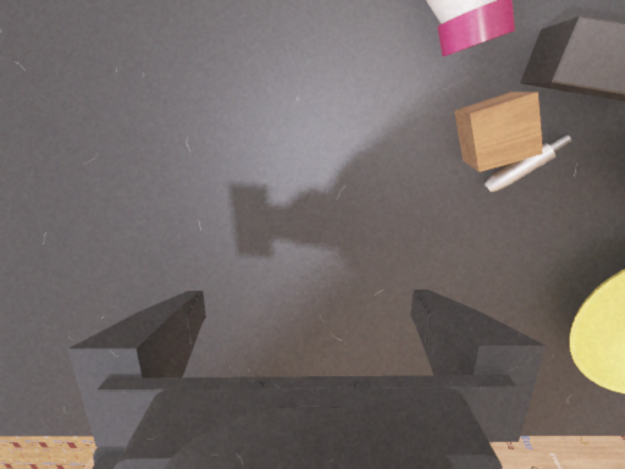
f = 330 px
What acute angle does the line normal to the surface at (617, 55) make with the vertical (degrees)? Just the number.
0
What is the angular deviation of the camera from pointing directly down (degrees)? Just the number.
25
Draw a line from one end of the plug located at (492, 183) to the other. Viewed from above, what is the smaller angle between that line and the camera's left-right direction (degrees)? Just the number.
39
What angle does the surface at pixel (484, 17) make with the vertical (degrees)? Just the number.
88
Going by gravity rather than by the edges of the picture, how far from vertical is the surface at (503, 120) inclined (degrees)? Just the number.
90
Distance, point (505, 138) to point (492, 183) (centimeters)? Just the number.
3.4
